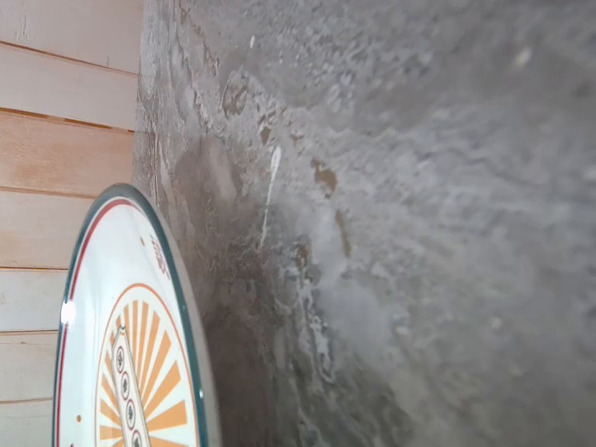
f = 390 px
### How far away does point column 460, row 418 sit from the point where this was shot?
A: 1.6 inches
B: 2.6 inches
B

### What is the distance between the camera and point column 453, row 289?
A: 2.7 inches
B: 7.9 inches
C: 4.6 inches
A

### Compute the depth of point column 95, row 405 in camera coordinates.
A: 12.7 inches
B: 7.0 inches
B

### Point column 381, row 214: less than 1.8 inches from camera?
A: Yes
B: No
B

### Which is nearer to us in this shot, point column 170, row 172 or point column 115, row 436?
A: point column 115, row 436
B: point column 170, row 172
A

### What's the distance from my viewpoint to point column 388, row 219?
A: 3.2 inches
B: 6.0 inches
A

